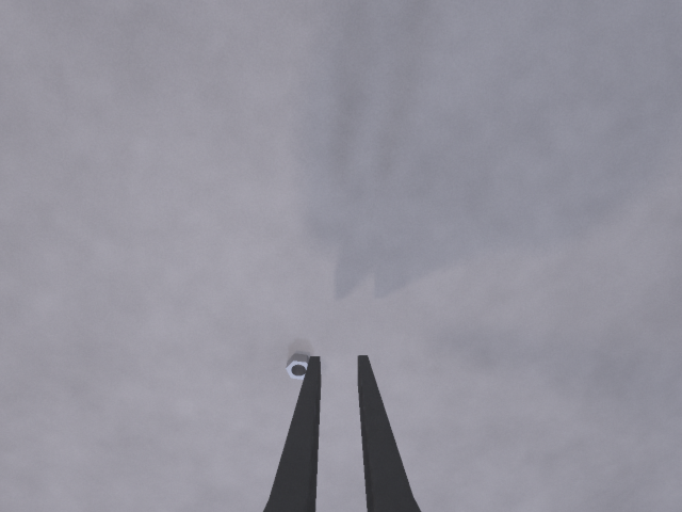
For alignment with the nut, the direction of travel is left.
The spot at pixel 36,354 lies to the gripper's left.
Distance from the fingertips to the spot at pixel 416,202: 8.5 centimeters.
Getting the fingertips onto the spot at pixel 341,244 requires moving 0.2 centimeters to the right, 3.9 centimeters up and 4.6 centimeters forward.
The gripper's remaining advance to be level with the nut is 3.9 centimeters.
